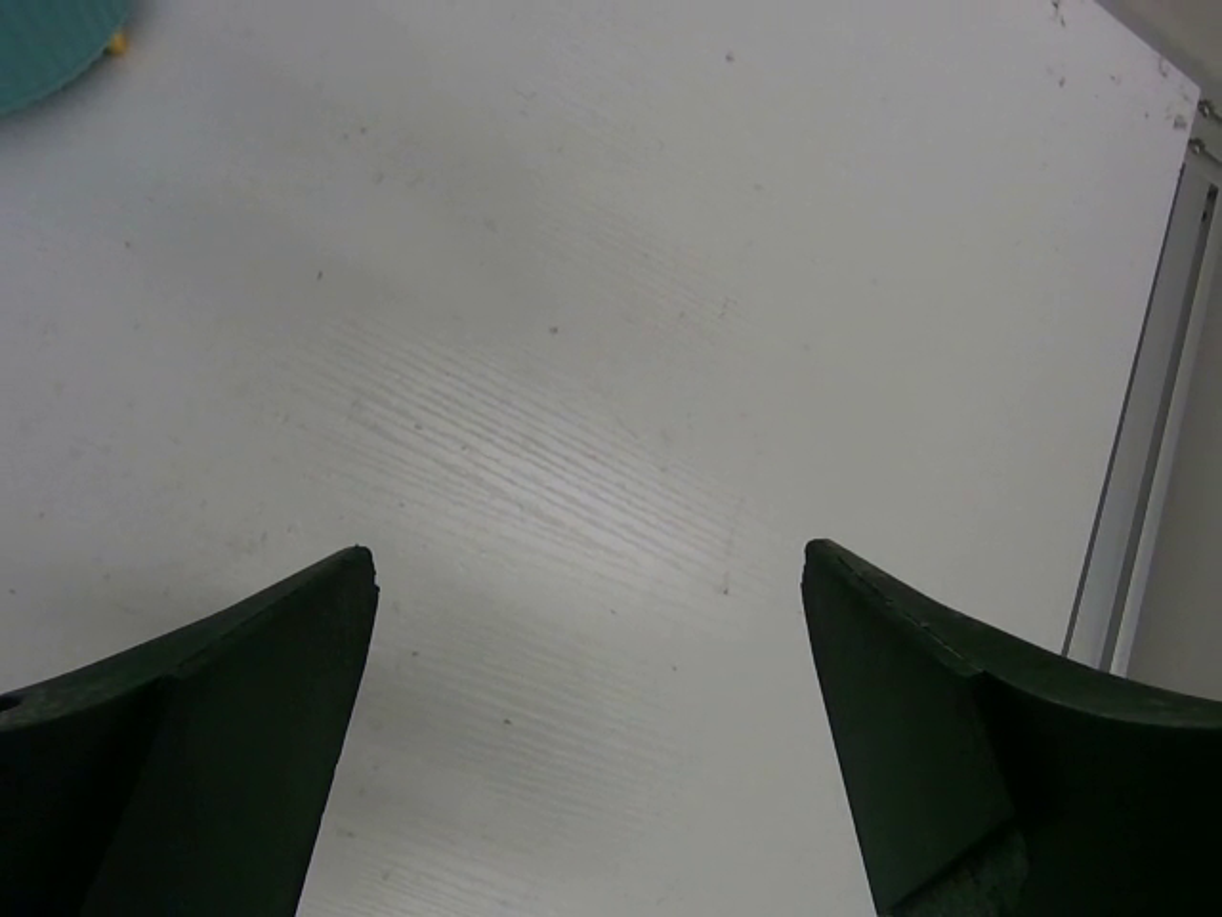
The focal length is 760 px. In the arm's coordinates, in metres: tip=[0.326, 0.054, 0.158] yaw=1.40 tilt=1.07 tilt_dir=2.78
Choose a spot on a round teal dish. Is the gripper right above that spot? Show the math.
Round teal dish: at (52, 39)
Where the gripper would land: (484, 577)
Error right in the picture ≈ -0.134 m
Error up in the picture ≈ 0.152 m
Picture right, in the arm's axes = (cos(yaw), sin(yaw)) = (cos(1.40), sin(1.40)) = (0.170, 0.985)
Picture up, in the arm's axes = (-sin(yaw), cos(yaw)) = (-0.985, 0.170)
Move = error right * picture right + error up * picture up = -0.134 * (0.170, 0.985) + 0.152 * (-0.985, 0.170) = (-0.172, -0.106) m
Goal = tip + move = (0.326, 0.054) + (-0.172, -0.106) = (0.154, -0.052) m
Distance to move = sqrt((-0.172)^2 + (-0.106)^2) = 0.202 m
Lined up (within 0.02 m)? 0.202 >= 0.02, so no
